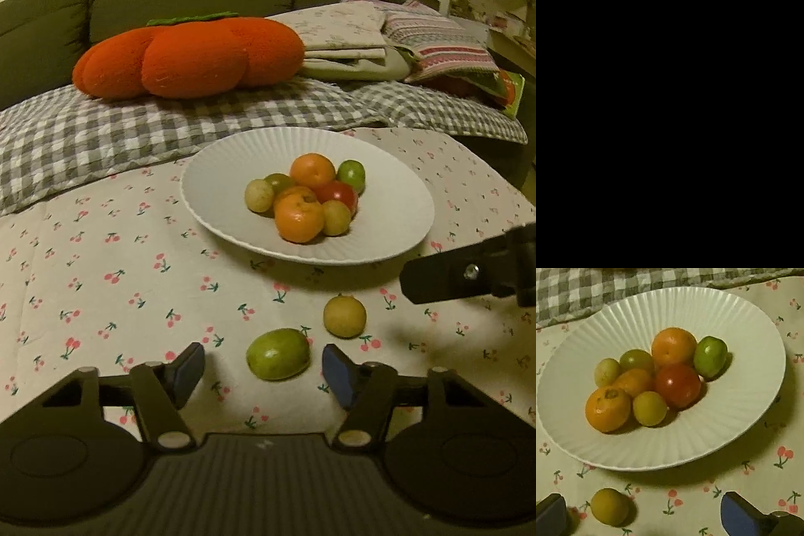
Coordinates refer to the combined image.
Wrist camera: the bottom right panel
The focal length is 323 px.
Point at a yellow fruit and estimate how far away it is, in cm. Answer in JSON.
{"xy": [610, 506], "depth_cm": 21.4}
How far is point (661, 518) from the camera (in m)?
0.22
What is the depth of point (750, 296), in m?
0.33
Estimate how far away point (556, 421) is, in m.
0.25
